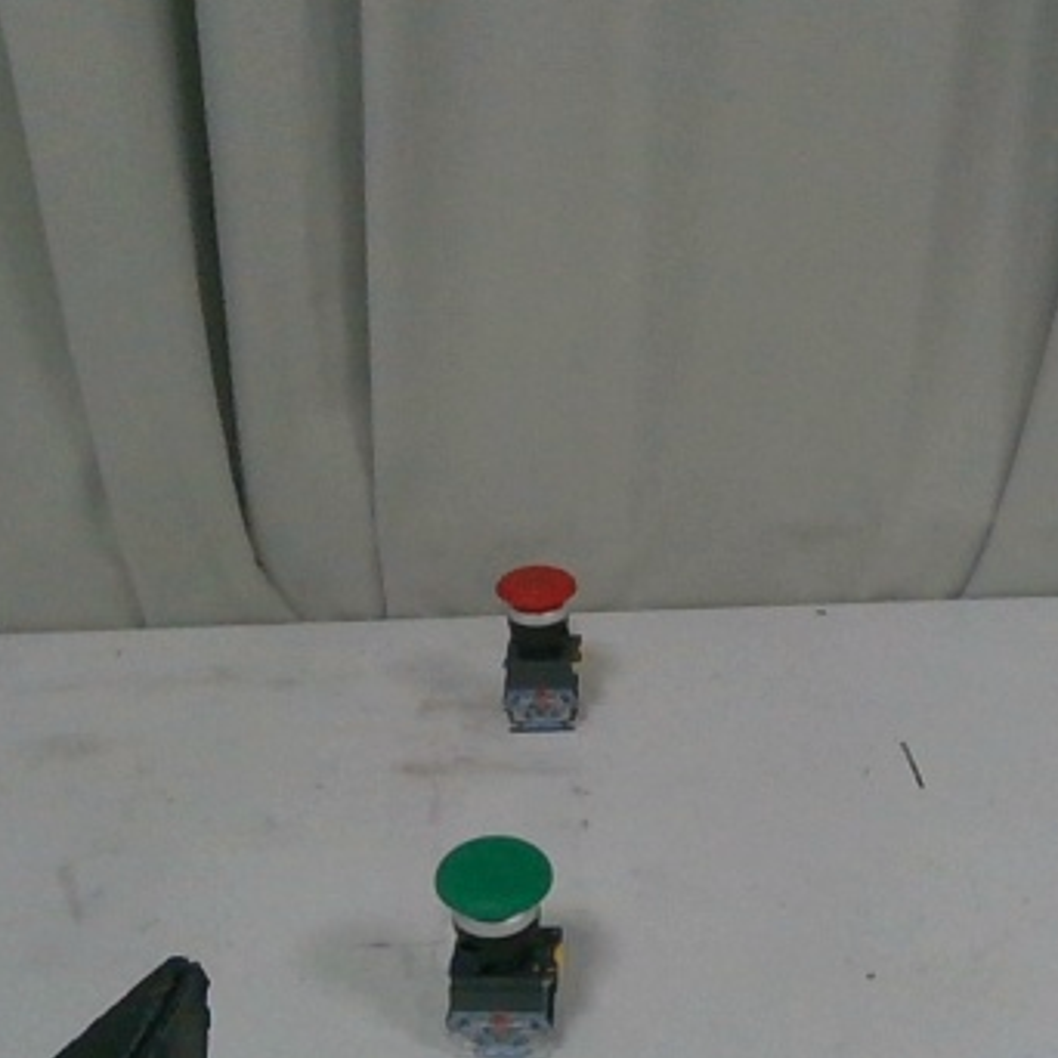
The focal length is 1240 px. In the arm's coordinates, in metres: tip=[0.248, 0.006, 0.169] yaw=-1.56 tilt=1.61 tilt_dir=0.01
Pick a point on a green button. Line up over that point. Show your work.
Green button: at (490, 880)
Where the gripper would land: below the image
Gap right in the image ~ -0.039 m
Gap up in the image ~ 0.246 m
Image right, in the arm's axes = (cos(yaw), sin(yaw)) = (cos(-1.56), sin(-1.56)) = (0.011, -1.000)
Image up, in the arm's axes = (-sin(yaw), cos(yaw)) = (1.000, 0.011)
Move = gap right * image right + gap up * image up = -0.039 * (0.011, -1.000) + 0.246 * (1.000, 0.011) = (0.246, 0.042) m
Goal = tip + move = (0.248, 0.006) + (0.246, 0.042) = (0.494, 0.048) m
Distance to move = sqrt(0.246**2 + 0.042**2) = 0.250 m
Lined up already (within 0.02 m)? 0.250 >= 0.02, so no
